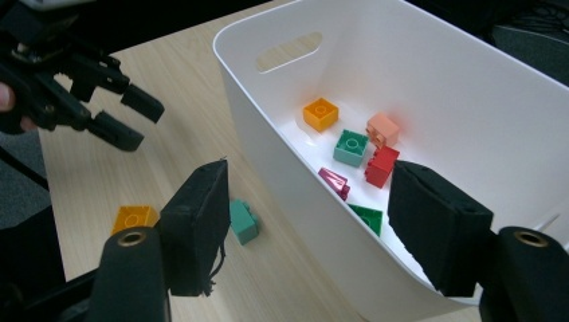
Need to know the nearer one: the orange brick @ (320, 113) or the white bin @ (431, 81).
The white bin.
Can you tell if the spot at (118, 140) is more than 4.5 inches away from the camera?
Yes.
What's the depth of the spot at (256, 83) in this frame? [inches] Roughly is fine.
12 inches.
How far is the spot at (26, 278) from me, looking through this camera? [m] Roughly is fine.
0.34 meters.
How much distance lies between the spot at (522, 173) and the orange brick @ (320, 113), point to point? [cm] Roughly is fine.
20 centimeters.
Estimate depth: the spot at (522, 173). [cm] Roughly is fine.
23 centimeters.
